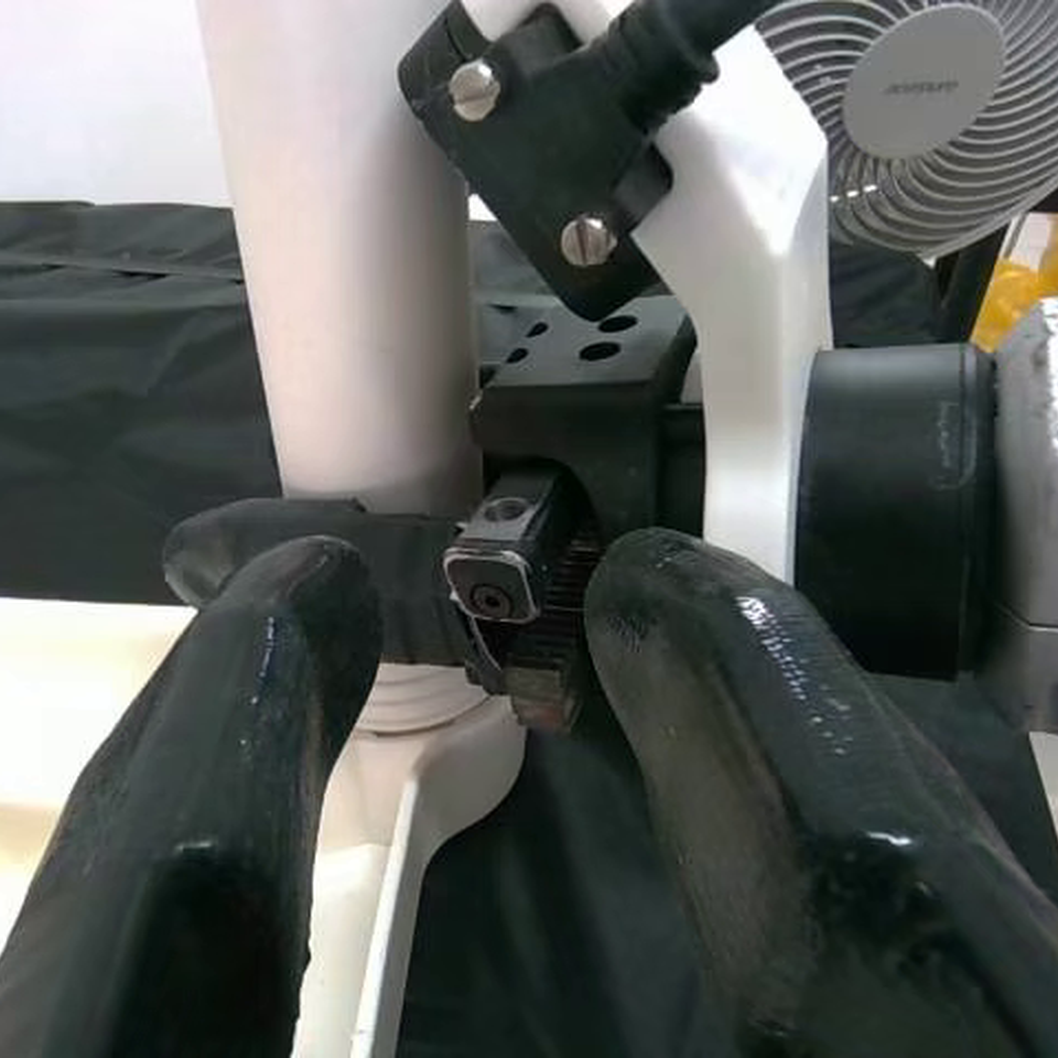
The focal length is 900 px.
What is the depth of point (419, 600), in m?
0.13
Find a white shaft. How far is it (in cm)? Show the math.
Pixel: (353, 208)
Endpoints: (246, 267), (465, 240)
Size in pixels = √((465 − 246)² + (267 − 240)²) = 221 px
Physical size ≈ 3.5 cm
Distance from the camera = focal length × physical size ÷ size in pixels = 900 × 3.5 ÷ 221 = 14.3 cm
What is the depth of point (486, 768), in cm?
18.5
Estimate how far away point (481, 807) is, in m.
0.19
